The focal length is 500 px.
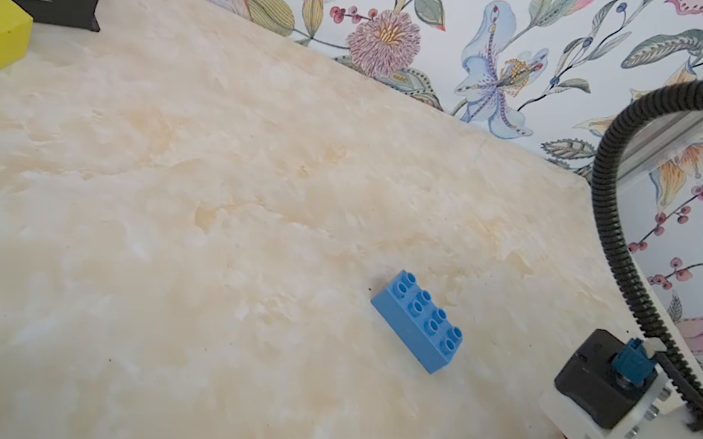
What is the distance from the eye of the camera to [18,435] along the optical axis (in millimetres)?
192

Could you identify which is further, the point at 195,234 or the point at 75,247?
the point at 195,234

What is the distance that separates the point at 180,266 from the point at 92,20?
0.19 m

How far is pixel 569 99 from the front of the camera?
0.74 meters

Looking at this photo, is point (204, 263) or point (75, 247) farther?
point (204, 263)

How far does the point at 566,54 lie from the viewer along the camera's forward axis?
26.55 inches

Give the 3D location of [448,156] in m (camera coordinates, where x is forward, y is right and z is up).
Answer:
(0.590, 0.105, 0.067)

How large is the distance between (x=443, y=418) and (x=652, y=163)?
25.49 inches

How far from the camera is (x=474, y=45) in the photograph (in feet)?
2.06

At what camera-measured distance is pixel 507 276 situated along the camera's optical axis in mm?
513

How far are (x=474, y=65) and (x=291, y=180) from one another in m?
0.36

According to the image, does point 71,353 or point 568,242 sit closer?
point 71,353

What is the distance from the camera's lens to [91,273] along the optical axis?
250mm

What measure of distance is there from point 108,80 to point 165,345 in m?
0.19

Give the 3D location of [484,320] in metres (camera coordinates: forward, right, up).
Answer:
(0.446, 0.108, -0.080)

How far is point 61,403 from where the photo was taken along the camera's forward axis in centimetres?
20.9

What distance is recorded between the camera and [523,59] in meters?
0.66

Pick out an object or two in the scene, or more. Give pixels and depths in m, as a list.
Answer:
- lone blue brick (416, 321): 0.361 m
